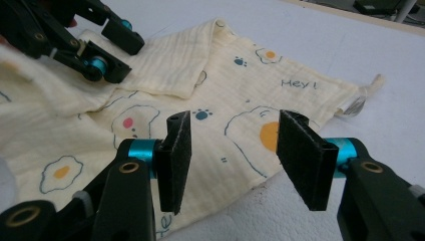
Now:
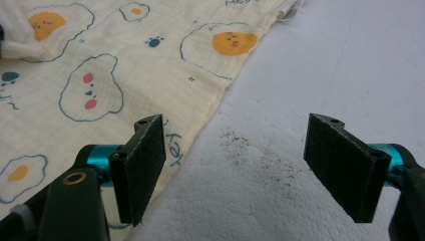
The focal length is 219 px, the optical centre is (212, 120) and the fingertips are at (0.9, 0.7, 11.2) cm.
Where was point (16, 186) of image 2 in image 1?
[54, 182]
